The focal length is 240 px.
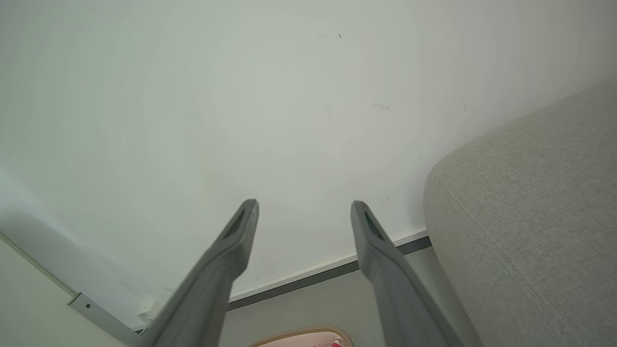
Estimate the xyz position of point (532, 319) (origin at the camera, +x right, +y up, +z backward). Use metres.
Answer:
(0.202, -0.114, -0.200)

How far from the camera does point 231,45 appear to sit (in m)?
0.47

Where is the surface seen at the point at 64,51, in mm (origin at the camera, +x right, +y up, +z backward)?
(-542, 315, -496)

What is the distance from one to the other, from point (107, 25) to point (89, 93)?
0.555 ft

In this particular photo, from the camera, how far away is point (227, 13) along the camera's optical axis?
0.45 m

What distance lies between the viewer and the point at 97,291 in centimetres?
91.6

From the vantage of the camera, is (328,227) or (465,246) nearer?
(465,246)

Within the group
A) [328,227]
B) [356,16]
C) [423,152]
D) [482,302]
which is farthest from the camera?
[328,227]

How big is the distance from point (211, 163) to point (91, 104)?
314 mm

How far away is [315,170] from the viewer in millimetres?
595

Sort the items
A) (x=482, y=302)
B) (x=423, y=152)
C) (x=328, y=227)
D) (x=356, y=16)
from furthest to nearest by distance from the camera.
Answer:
(x=328, y=227), (x=423, y=152), (x=356, y=16), (x=482, y=302)

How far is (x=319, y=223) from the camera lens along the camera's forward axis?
0.68 meters

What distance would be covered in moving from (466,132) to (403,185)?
183 mm

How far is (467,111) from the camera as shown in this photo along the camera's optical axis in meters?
0.50

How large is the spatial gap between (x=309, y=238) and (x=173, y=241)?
17.05 inches

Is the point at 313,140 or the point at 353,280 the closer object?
the point at 313,140

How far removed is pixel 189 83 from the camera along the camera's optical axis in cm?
51.5

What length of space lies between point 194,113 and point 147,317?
31.76 inches

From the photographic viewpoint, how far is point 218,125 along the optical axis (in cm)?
55.5

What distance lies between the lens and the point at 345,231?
2.237 ft

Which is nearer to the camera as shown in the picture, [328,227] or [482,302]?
[482,302]

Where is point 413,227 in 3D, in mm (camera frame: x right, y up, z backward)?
(300, -100, -662)

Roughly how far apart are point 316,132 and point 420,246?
17.90 inches
